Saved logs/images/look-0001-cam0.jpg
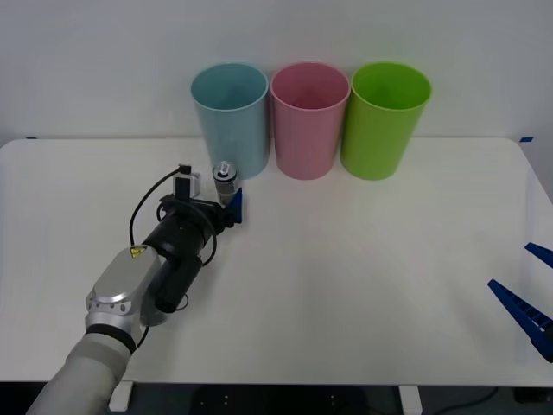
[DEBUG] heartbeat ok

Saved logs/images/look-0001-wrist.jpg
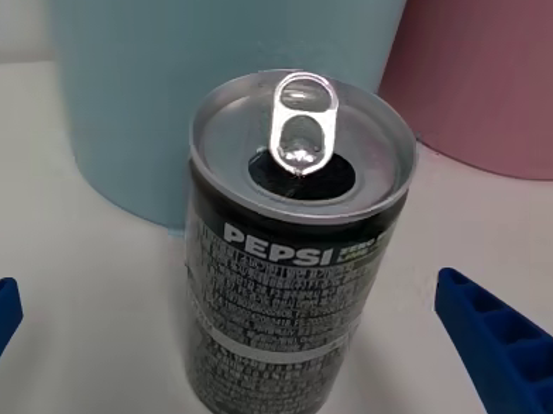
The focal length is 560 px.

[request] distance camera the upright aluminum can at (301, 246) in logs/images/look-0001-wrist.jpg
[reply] 11.4 centimeters from the camera.
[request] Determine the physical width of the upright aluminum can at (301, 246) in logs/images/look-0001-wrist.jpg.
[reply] 4.8 centimeters, roughly.
